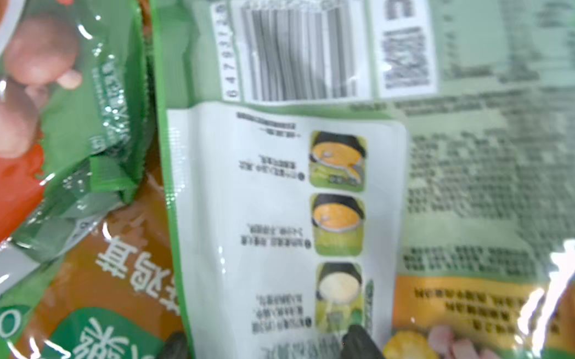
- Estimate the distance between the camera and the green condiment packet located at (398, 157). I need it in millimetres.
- 98 mm
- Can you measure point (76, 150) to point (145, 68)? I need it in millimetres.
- 29 mm
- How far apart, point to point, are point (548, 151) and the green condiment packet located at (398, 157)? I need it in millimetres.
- 35 mm
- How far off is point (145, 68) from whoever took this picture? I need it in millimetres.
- 102 mm
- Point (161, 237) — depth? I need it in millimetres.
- 108 mm
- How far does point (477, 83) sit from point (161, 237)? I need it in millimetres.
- 94 mm
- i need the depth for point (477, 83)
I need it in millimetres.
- 94 mm
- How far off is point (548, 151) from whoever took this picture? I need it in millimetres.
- 95 mm
